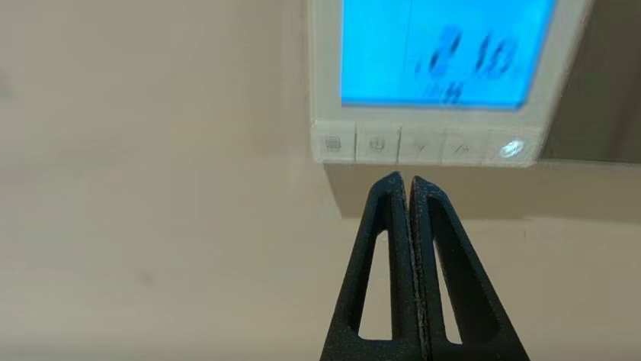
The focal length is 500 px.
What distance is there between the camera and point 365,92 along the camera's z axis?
170mm

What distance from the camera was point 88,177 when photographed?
222 millimetres

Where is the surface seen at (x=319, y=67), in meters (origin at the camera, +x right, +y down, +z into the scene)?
(0.000, -0.037, 0.165)

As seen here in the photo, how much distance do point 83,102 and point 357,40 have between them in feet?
0.36

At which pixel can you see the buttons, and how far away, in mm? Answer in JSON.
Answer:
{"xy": [420, 147], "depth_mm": 182}

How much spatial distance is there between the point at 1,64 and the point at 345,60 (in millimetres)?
126

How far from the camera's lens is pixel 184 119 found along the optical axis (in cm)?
20.1

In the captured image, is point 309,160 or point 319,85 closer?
point 319,85

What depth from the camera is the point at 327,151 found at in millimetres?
185

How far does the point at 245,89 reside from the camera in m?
0.19

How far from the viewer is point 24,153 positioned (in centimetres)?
21.5

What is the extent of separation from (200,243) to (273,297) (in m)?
0.05

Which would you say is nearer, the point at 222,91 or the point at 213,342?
the point at 222,91

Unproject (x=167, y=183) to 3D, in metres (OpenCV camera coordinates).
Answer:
(-0.066, 0.002, 0.222)

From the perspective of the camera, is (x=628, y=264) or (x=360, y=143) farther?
(x=628, y=264)

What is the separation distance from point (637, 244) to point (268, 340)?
0.683 feet

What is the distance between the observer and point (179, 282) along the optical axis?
26.2 cm

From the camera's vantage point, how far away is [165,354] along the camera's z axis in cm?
30.3
